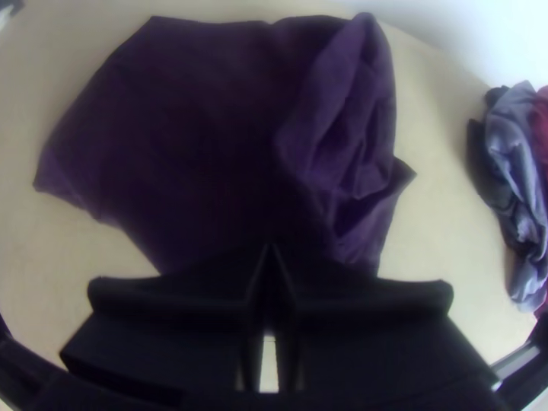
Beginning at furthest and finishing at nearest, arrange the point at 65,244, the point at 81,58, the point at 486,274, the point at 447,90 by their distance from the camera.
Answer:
the point at 447,90 > the point at 81,58 > the point at 486,274 > the point at 65,244

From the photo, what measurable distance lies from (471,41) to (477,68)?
0.069 m

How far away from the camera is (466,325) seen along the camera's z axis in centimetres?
17.3

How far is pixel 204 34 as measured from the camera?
181mm

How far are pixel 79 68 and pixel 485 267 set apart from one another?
49.7cm

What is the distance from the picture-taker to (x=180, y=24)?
19.8cm

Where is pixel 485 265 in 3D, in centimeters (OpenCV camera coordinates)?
(20.9, 6.7, 19.2)

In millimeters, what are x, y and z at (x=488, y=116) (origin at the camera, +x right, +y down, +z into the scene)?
(230, -85, 196)

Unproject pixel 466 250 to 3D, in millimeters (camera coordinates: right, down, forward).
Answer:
(180, 49, 194)

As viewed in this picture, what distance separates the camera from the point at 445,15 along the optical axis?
0.304 m

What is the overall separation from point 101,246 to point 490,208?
36.7 cm

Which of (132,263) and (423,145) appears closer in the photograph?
(132,263)

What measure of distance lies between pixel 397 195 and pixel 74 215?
267 millimetres

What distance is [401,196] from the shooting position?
20.3 centimetres

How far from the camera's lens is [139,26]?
0.241 metres

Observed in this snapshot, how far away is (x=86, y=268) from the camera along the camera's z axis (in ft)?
0.523

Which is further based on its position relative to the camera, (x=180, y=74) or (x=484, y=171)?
(x=484, y=171)

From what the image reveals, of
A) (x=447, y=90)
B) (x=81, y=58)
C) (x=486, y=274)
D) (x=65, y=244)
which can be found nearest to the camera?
(x=65, y=244)

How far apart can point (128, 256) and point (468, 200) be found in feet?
1.004

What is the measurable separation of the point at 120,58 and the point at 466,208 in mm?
355

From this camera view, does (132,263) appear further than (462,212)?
No

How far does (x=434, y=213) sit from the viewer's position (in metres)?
0.202

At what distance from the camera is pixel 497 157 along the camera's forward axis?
0.604 ft
